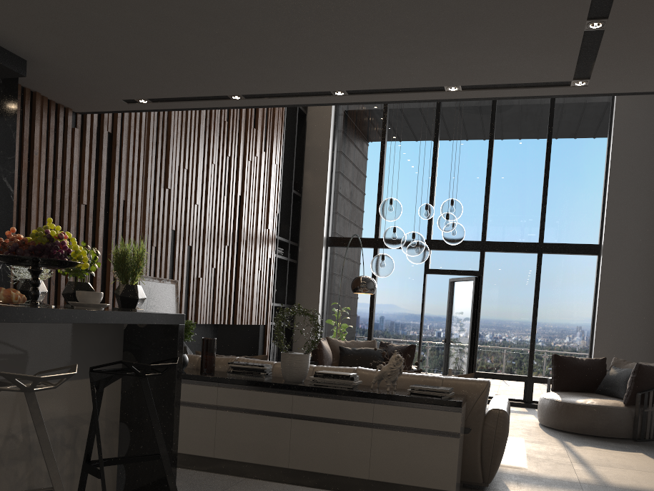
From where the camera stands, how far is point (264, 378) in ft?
14.5

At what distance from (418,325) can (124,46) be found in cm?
728

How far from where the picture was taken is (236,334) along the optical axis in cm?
858

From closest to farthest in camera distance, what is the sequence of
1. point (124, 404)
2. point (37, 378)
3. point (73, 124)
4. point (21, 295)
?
1. point (37, 378)
2. point (21, 295)
3. point (124, 404)
4. point (73, 124)

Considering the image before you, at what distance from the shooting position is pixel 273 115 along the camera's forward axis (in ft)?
29.6

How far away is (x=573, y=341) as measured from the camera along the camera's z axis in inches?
372

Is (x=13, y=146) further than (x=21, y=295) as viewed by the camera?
Yes

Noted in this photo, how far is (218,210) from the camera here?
293 inches

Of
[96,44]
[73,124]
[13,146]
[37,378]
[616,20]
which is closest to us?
[37,378]

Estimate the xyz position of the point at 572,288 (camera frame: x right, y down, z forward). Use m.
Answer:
(3.75, 0.65, 9.56)

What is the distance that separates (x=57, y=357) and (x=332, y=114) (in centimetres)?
871

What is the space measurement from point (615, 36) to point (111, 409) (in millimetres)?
3044

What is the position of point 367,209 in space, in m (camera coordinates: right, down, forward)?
(0.68, -0.58, 10.65)

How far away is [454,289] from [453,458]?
6927 millimetres

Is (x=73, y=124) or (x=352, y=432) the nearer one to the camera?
(x=352, y=432)

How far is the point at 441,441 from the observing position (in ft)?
12.8

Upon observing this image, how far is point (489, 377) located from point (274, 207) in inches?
167

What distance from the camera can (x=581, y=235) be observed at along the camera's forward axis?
963cm

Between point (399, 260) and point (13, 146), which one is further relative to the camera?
point (399, 260)

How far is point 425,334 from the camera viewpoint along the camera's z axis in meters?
27.5

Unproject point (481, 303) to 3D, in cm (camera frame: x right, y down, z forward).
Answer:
(245, 92, 992)

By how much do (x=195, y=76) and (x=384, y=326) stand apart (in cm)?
679

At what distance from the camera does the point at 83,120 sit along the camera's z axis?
5225mm
